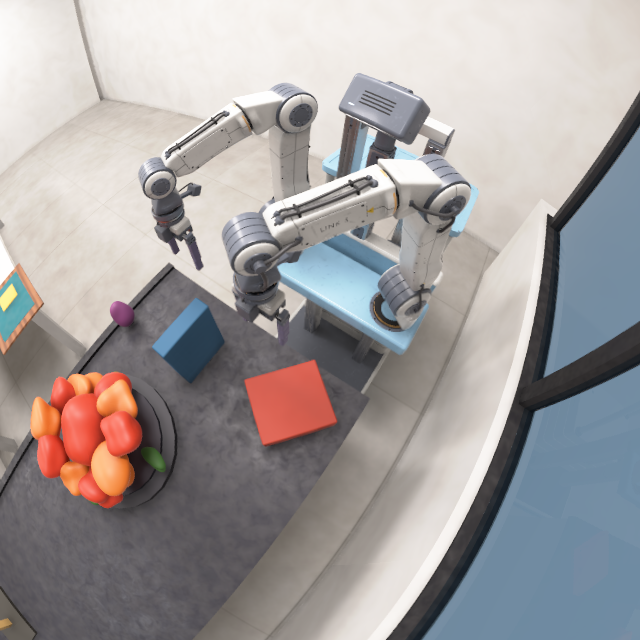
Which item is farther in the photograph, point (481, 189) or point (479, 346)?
point (481, 189)

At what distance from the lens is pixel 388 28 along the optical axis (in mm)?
1438

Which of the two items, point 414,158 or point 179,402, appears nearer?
point 179,402

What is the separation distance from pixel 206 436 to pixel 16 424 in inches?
76.29

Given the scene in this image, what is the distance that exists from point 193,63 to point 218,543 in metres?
4.022

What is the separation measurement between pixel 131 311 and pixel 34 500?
816 millimetres

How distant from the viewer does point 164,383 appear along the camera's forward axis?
2.963 ft

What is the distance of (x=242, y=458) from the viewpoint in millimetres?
826

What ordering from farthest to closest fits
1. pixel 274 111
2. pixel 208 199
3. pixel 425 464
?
1. pixel 208 199
2. pixel 425 464
3. pixel 274 111

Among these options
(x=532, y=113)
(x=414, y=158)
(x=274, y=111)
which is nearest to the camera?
(x=274, y=111)

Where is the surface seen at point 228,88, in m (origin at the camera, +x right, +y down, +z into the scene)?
(-0.958, -2.424, 2.545)

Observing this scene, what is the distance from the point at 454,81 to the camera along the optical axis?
153.5cm

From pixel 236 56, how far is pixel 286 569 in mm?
3989

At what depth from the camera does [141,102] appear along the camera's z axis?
3334 mm

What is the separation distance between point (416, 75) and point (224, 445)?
2.432 metres

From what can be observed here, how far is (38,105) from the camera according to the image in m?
2.614

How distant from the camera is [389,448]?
1621mm

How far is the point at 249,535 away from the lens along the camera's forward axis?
0.722 meters

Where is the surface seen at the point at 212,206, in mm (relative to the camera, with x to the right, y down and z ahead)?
(-887, -937, 2358)

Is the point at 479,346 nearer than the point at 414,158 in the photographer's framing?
No

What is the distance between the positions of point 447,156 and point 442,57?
788 mm

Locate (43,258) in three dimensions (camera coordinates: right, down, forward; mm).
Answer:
(-2516, -560, 2015)

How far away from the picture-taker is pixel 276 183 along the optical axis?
26.90 inches
